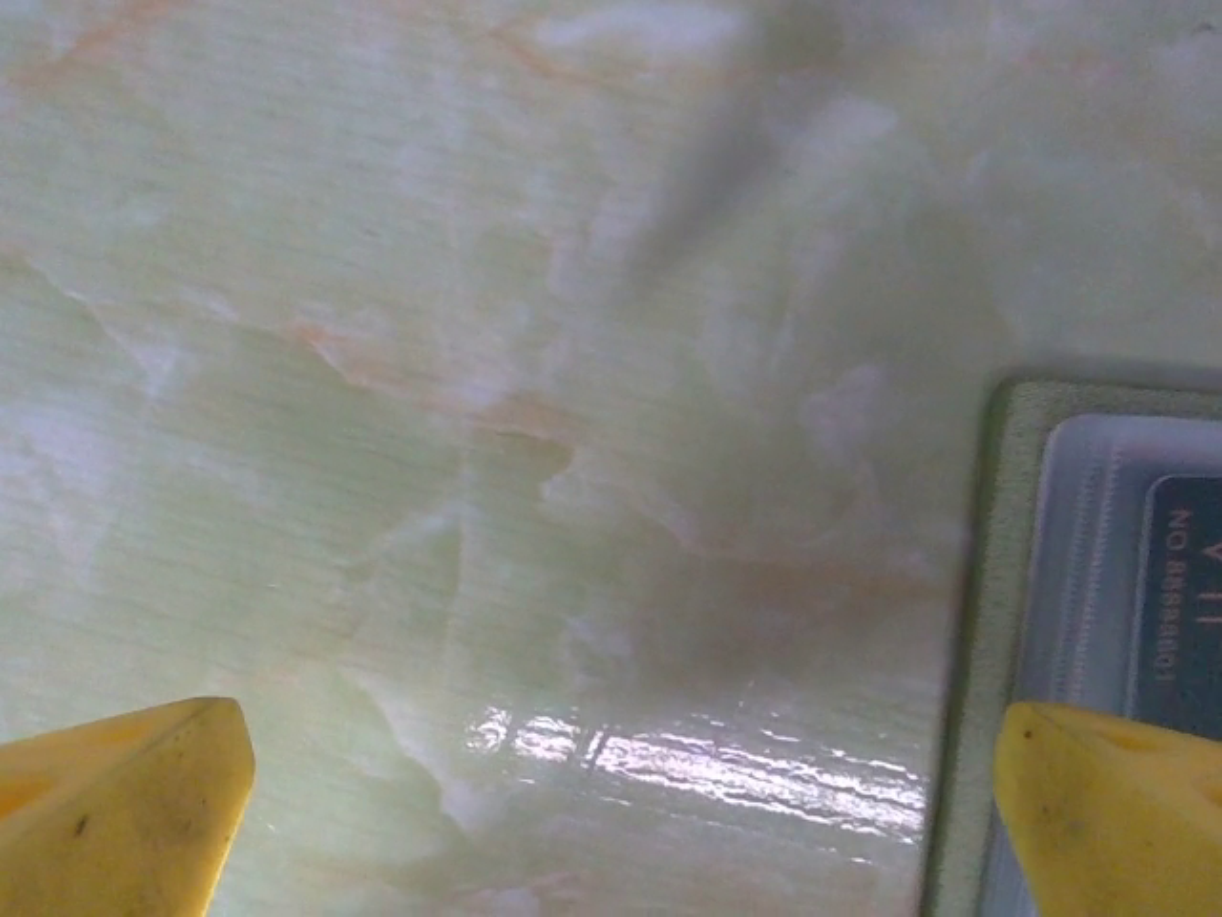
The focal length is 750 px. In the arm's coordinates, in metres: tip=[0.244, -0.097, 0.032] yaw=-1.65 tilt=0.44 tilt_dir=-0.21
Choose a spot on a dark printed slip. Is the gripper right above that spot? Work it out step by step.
Dark printed slip: pixel (1188, 595)
Spot straight below the gripper: (611, 639)
Gap right in the picture ≈ 0.092 m
Gap up in the picture ≈ 0.007 m
Picture right, in the arm's axes = (cos(yaw), sin(yaw)) = (cos(-1.65), sin(-1.65)) = (-0.079, -0.997)
Picture up, in the arm's axes = (-sin(yaw), cos(yaw)) = (0.997, -0.079)
Move = gap right × picture right + gap up × picture up = 0.092 × (-0.079, -0.997) + 0.007 × (0.997, -0.079) = (0.000, -0.092) m
Target = tip + move = (0.244, -0.097) + (0.000, -0.092) = (0.244, -0.189) m
Length of the move = √(0.000² + (-0.092)²) = 0.092 m
Lined up (within 0.02 m)? 0.092 ≥ 0.02, so no
